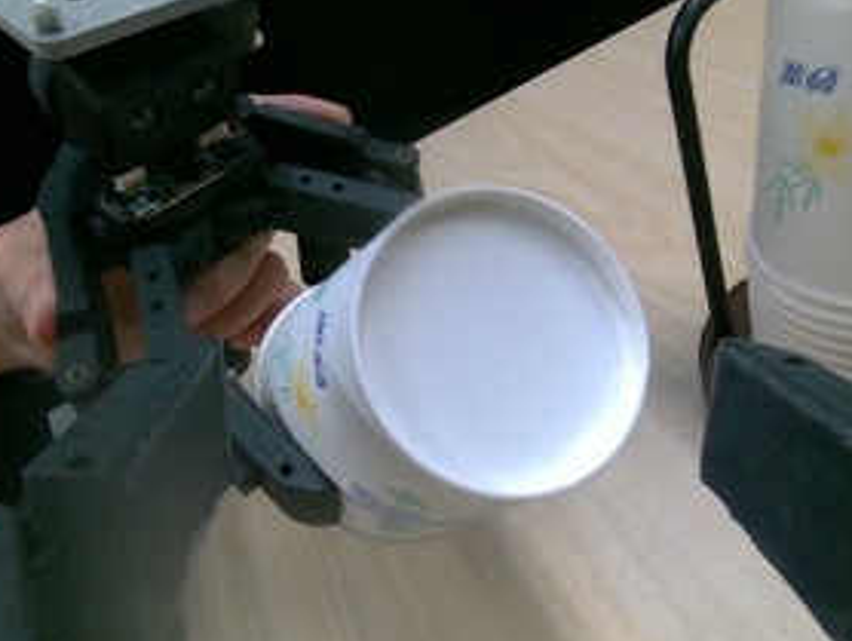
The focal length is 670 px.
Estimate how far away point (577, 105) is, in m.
0.44
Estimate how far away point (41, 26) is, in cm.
14.8
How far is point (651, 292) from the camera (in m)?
0.29
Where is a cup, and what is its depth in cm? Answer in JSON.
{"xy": [448, 369], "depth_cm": 10.9}
